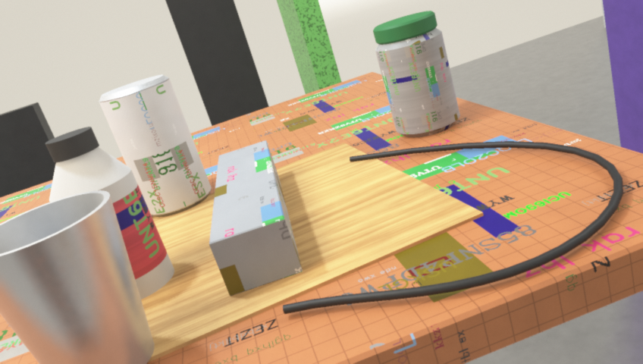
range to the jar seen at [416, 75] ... 0.516 metres
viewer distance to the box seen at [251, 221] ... 0.353 metres
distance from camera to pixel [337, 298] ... 0.306 metres
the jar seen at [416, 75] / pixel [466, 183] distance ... 0.143 metres
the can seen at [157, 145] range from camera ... 0.513 metres
